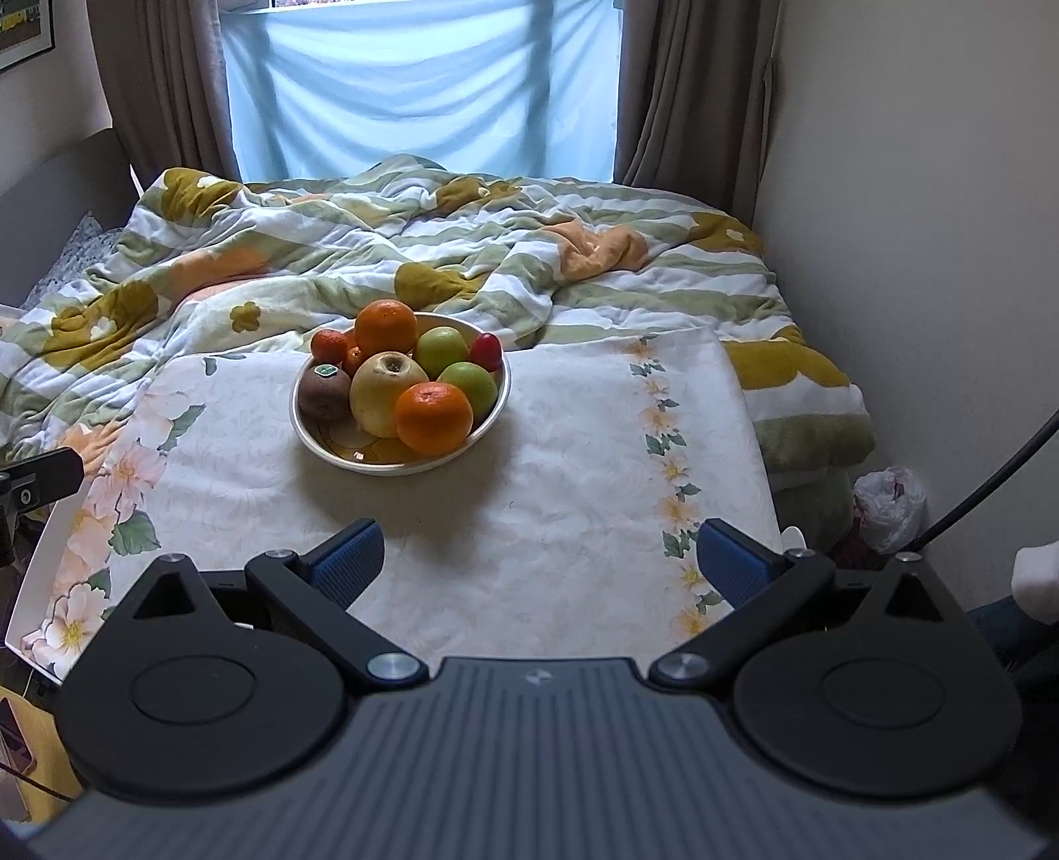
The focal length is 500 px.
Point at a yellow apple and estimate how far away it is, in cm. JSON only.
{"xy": [384, 392], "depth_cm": 37.0}
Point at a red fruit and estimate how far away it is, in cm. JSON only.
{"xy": [487, 351], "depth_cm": 42.3}
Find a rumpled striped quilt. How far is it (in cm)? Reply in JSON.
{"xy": [331, 239], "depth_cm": 94.9}
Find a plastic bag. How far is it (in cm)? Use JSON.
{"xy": [890, 503], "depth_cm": 66.4}
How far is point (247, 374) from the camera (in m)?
0.46
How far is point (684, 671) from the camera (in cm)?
5.6
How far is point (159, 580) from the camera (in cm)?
6.9
